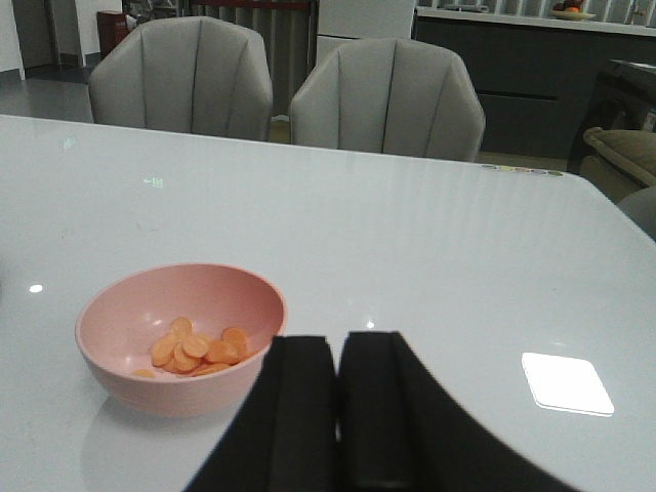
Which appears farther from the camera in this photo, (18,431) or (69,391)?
(69,391)

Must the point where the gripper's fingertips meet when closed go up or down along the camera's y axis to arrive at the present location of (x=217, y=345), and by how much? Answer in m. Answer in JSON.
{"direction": "down", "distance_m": 0.049}

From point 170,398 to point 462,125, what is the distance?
1.058 m

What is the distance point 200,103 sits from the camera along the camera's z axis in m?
1.387

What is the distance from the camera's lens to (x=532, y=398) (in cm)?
37.4

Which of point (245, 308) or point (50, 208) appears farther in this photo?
point (50, 208)

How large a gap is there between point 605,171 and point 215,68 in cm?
113.5

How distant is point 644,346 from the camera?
444 millimetres

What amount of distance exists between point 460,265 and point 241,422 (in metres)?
0.496

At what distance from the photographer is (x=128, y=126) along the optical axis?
135.5 centimetres

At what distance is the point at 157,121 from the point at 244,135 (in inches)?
10.42

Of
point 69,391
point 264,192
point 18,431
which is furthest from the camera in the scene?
point 264,192

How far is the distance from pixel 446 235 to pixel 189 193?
13.44 inches

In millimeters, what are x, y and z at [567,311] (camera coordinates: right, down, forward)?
(231, 74, 486)

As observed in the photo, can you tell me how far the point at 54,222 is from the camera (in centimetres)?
57.2

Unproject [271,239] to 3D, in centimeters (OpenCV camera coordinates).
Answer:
(-6.2, 0.6, 57.4)

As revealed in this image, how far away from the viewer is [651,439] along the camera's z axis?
34.7 centimetres

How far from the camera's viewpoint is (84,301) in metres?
0.439

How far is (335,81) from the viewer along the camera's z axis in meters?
1.276

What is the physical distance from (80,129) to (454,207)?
0.666 metres

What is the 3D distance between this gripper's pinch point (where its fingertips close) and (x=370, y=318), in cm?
33.7

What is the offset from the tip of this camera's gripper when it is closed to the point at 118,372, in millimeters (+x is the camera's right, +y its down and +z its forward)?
(-117, 44, 164)

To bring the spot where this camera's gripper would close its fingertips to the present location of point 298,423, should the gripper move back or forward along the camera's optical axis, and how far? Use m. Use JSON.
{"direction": "back", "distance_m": 0.036}

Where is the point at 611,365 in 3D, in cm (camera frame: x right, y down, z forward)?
(23.4, 10.8, 41.7)

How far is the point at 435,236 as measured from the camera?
2.011 ft

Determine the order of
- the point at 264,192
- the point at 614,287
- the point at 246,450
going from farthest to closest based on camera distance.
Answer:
the point at 264,192, the point at 614,287, the point at 246,450

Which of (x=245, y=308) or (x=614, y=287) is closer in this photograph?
(x=245, y=308)
